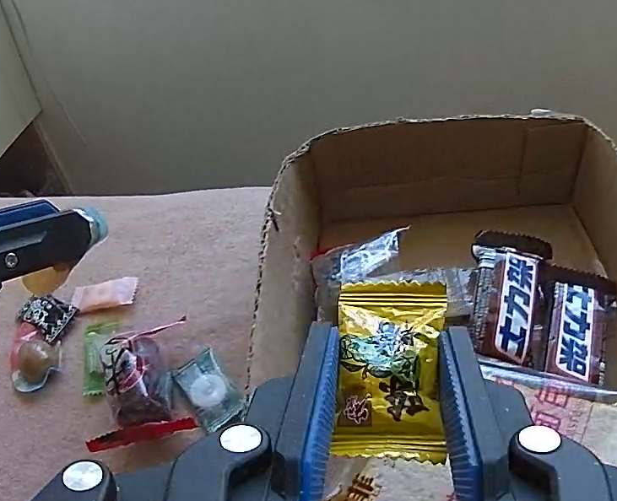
Q1. Which lies at a shorter distance from the camera: the spot at (x=314, y=15) or the spot at (x=277, y=105)?
A: the spot at (x=277, y=105) B: the spot at (x=314, y=15)
A1. B

Q2. Range to the spot at (x=518, y=48)?
A: 598 millimetres B: 362 millimetres C: 219 millimetres
A2. A

Q3. If you stretched a string from the spot at (x=449, y=90) straight to the spot at (x=277, y=105), how long would it be?
A: 388 millimetres B: 245 millimetres C: 616 millimetres D: 977 millimetres
A3. B

Q4. Need to know if the spot at (x=464, y=315) is further from the camera than the spot at (x=500, y=40).
A: No B: Yes
A4. A

